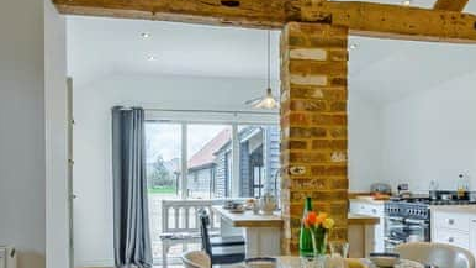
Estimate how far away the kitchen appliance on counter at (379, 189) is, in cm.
712.9
